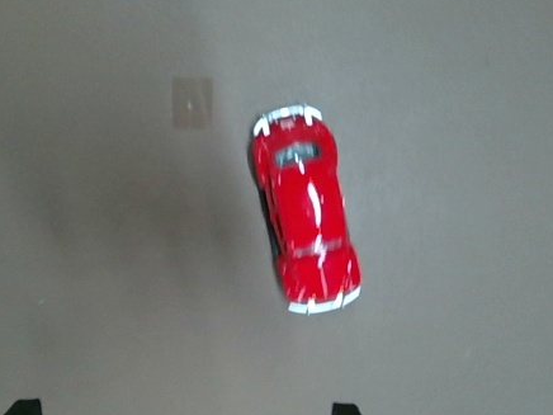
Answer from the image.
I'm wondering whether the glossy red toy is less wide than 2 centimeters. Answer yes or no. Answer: No.
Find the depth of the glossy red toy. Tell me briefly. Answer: About 26.2 centimeters.
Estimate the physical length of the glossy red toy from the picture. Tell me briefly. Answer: 11.8 centimeters or so.
